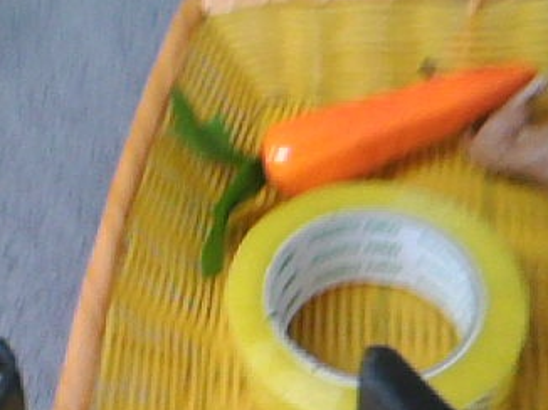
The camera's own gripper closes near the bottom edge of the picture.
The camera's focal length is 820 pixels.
gripper pushed 20 inches where it points... still short of the yellow basket near <143, 185>? (yes/no)
No.
gripper pushed 17 inches where it points... still short of the tape near <377, 293>? (yes/no)
No.
gripper pushed 26 inches where it points... still short of the carrot toy near <394, 126>? (yes/no)
No.
How far must I translate sideways so my jaws align with the yellow basket near <143, 185>, in inches?
Left by 0.6 inches.
The carrot toy near <394, 126> sideways from the fingers: how far, in inches?
Right by 4.1 inches.
For the tape near <377, 293>, what's the left/right correction for the gripper, in inches?
Right by 3.6 inches.
